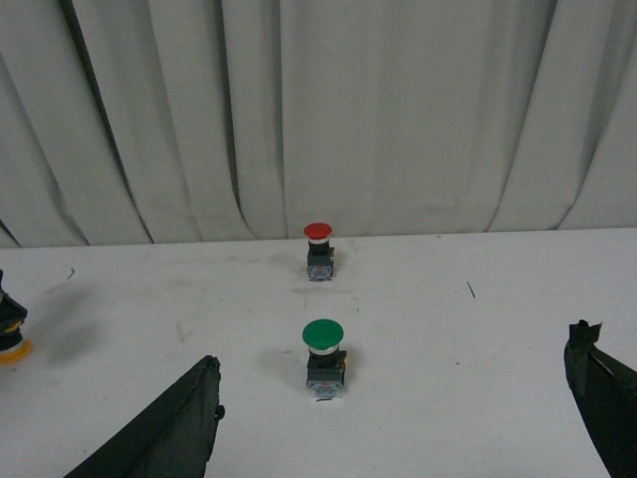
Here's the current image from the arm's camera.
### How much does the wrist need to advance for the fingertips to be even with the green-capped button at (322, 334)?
About 23.0 centimeters.

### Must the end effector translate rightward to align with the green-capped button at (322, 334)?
No

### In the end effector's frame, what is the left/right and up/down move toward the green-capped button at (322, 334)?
Left: 2.8 centimeters, down: 18.4 centimeters.

